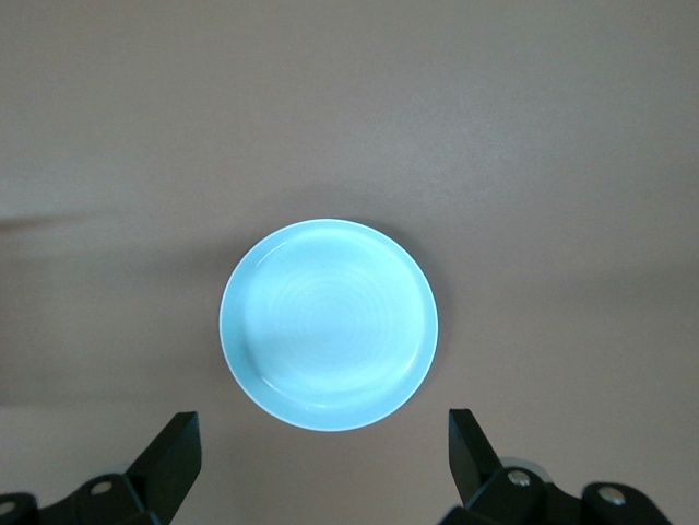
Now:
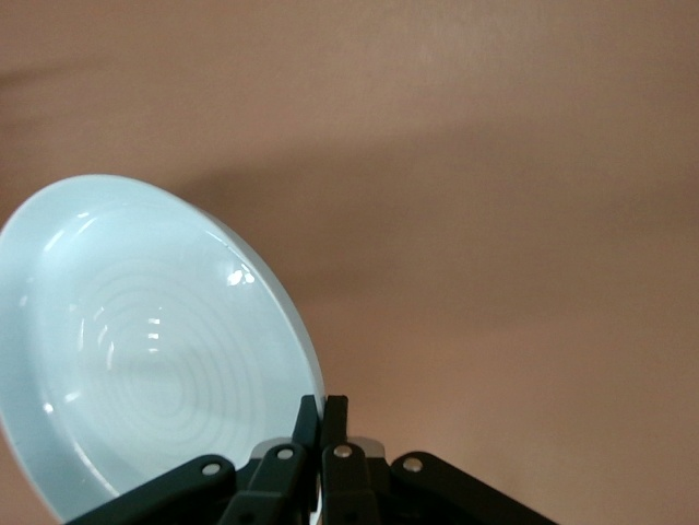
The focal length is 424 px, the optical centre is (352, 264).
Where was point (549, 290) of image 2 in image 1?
[543, 450]
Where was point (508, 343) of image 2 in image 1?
hidden
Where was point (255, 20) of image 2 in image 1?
[262, 185]
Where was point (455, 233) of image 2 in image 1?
[445, 387]
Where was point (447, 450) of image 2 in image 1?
out of view
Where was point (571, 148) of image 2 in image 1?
[557, 312]
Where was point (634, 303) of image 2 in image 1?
[633, 470]
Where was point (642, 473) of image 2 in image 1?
out of view
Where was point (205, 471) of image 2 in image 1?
on the gripper
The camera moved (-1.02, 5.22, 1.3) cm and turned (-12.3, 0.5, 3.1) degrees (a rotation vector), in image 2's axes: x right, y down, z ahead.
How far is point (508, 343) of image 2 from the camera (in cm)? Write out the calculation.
Match in image 1: hidden, so can't triangulate
Depth ≈ 43.2 cm
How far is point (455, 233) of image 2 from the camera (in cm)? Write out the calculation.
Match in image 1: (445, 387)
Lens distortion: small
Without the rotation = (445, 387) rotated by (12.3, -0.5, -3.1) degrees = (442, 288)
Parallax in y = 288 - 233 = 55 px
Pixels from centre = 288 - 264 = 24 px
Depth = (focal length · move down - pixels from centre · move ahead) / parallax = (424 · 5.22 - 24 · 1.3) / 55 = (2213.28 - 31.2) / 55 = 2182.08 / 55 = 39.7 cm
